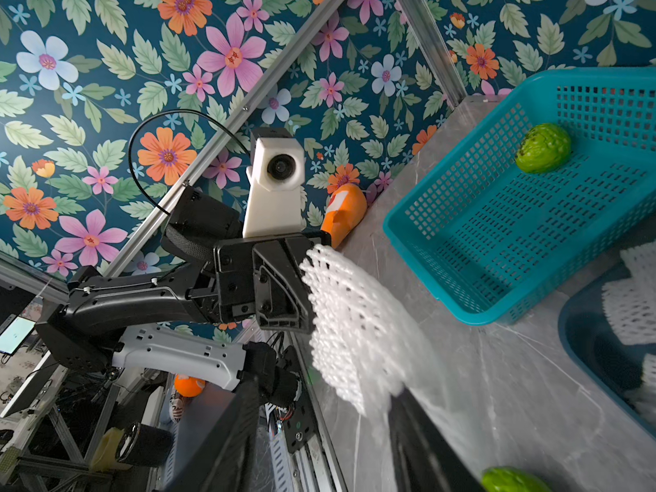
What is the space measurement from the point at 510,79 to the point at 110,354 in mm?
903

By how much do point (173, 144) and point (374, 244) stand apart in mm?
518

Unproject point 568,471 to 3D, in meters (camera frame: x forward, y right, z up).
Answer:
(0.295, 0.242, -0.213)

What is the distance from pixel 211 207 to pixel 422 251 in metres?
0.388

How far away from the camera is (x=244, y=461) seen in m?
0.083

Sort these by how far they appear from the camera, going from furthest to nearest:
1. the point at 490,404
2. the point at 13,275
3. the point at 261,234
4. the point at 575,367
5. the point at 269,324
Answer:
the point at 13,275
the point at 490,404
the point at 575,367
the point at 261,234
the point at 269,324

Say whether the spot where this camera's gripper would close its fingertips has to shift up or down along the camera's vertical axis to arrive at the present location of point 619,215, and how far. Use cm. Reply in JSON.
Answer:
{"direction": "up", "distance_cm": 7.8}

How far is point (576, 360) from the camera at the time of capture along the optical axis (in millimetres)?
284

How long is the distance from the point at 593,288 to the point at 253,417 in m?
0.366

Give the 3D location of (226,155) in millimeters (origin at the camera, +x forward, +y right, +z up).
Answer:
(660, -249, 209)

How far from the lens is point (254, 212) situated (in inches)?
8.46

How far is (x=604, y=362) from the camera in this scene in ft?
1.033

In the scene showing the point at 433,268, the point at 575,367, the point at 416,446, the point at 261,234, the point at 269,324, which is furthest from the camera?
the point at 433,268

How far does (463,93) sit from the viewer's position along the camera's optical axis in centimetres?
75.7

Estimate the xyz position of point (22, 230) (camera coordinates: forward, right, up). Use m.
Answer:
(0.563, -0.664, 0.032)

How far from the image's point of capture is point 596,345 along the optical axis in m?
0.326

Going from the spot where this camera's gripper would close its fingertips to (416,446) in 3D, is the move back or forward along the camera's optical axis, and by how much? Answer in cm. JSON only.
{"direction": "back", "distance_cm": 2.6}

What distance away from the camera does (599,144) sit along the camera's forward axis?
1.448 feet

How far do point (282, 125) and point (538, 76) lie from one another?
1.652ft

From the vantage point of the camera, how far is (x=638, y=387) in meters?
0.288

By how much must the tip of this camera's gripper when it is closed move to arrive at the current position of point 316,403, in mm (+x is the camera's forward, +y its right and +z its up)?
(445, -19, -237)

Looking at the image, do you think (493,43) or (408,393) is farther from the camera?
(493,43)

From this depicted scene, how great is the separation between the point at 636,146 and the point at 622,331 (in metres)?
0.268

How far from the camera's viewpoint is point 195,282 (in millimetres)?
304

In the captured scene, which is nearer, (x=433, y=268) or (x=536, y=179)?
(x=433, y=268)

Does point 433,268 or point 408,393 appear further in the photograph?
point 433,268

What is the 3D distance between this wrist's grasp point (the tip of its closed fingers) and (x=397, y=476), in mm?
31
